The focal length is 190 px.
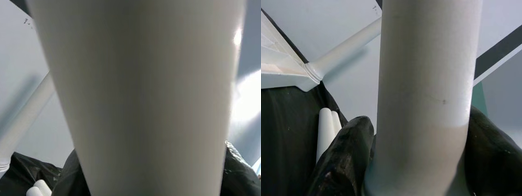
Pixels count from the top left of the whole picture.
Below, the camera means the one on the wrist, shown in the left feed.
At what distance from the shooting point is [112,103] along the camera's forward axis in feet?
0.162

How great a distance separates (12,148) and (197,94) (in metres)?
0.461

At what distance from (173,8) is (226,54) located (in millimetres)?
18

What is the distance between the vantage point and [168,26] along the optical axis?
4.1cm

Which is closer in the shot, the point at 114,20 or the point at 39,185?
the point at 114,20

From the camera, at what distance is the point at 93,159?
0.060m

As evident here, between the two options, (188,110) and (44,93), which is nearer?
(188,110)

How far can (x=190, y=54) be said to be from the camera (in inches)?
1.72

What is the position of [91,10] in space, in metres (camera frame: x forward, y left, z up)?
(0.041, 0.009, 0.020)

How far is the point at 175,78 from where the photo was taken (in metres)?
0.045

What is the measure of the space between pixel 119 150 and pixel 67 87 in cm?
2.3

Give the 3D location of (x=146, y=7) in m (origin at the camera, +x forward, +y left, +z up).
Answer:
(0.040, -0.003, 0.019)

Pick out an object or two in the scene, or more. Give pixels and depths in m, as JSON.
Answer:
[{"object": "held leg", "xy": [143, 101], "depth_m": 0.048}, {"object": "fitted leg", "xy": [20, 125], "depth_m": 0.393}]

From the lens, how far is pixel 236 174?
0.064m

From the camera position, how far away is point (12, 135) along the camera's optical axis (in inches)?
15.45

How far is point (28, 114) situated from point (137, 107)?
0.410m

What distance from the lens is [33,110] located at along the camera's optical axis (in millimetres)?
396
